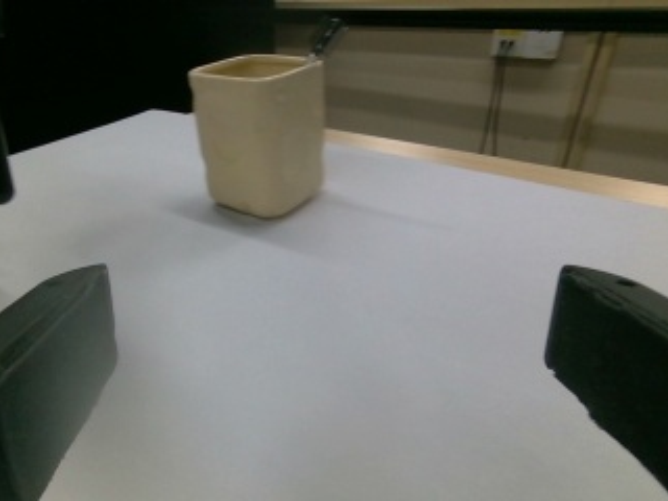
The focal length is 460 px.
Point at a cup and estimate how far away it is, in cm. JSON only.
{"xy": [257, 92], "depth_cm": 29.9}
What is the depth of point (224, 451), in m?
0.19
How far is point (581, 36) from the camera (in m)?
1.19
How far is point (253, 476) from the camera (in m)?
0.18
